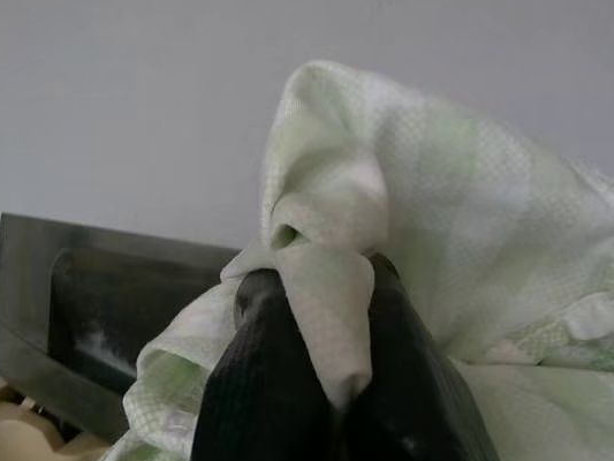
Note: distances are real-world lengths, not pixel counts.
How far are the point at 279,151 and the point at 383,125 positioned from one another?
0.021 metres

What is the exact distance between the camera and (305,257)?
63mm

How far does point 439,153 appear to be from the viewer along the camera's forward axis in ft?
0.281

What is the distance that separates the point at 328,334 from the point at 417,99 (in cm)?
4.6

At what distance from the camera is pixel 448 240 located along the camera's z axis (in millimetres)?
89

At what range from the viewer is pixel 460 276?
0.095 metres

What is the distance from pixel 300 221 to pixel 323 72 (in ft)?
0.106

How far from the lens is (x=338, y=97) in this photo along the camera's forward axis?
8.4 cm

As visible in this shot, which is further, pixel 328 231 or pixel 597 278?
pixel 597 278

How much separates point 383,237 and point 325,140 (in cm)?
1.9

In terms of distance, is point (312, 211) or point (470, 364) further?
point (470, 364)

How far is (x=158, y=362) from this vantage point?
0.091 metres

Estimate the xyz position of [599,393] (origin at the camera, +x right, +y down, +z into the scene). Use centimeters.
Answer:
(5.6, 3.1, 9.2)

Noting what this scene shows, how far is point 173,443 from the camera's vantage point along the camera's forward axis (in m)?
0.084

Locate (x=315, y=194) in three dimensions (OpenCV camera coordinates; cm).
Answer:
(0.1, -0.6, 7.3)

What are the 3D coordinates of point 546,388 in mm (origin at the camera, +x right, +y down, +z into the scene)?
(48, 32, 95)

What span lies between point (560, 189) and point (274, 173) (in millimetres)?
54

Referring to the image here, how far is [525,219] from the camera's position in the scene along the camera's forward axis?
3.54 inches

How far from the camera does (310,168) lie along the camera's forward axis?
76 mm

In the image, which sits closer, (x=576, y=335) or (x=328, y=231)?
(x=328, y=231)
